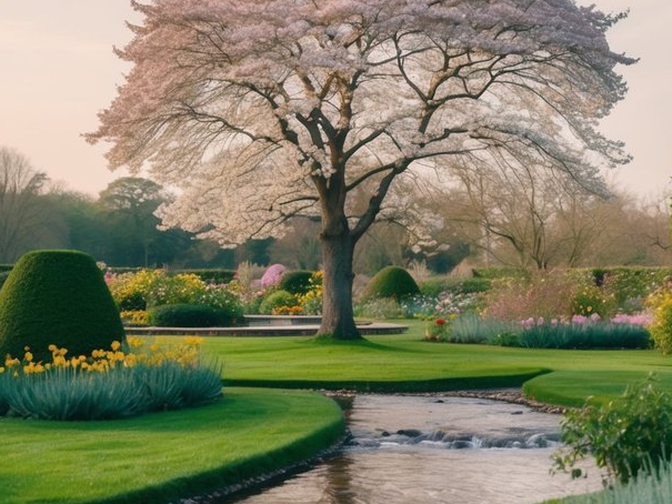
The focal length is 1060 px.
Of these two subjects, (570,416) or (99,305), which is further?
(99,305)

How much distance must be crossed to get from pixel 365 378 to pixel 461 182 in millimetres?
9723

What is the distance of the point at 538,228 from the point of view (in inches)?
1698

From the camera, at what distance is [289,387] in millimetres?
18229

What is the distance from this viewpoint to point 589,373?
18.2 meters

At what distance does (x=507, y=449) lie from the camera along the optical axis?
12.7 m

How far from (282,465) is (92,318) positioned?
5.23 m

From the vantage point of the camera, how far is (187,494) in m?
9.83

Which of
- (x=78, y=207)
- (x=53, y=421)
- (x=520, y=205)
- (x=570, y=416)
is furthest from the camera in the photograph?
(x=78, y=207)

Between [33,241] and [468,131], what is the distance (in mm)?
47020

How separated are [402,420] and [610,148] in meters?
11.3

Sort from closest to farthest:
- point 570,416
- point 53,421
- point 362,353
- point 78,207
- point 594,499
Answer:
point 594,499 → point 570,416 → point 53,421 → point 362,353 → point 78,207

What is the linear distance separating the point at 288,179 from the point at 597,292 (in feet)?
30.3

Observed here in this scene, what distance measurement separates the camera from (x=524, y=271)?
34425 mm

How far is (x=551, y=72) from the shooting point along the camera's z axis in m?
23.6

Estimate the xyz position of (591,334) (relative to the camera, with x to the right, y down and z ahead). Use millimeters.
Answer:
(6111, 1979, 25616)

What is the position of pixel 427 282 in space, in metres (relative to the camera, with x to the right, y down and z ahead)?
(3.84, 1.29, 45.09)

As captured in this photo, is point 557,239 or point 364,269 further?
point 364,269

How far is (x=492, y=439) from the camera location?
1316 centimetres

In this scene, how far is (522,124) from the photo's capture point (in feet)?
75.4

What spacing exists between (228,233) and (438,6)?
7644 millimetres

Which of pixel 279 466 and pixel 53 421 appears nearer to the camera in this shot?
pixel 279 466

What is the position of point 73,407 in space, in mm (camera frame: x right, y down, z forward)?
(-3358, 1998, 13612)
